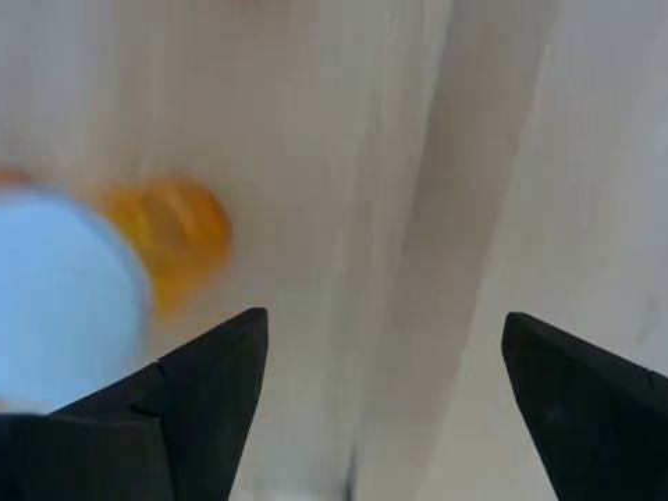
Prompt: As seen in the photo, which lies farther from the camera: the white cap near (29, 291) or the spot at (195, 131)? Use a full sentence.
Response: Out of the white cap near (29, 291) and the spot at (195, 131), the one further from the camera is the spot at (195, 131).

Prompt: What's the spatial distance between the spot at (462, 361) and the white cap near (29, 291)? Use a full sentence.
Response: The 3D distance between the spot at (462, 361) and the white cap near (29, 291) comes to 169 millimeters.

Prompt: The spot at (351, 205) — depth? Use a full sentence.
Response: The z-distance from the camera to the spot at (351, 205) is 143 millimeters.

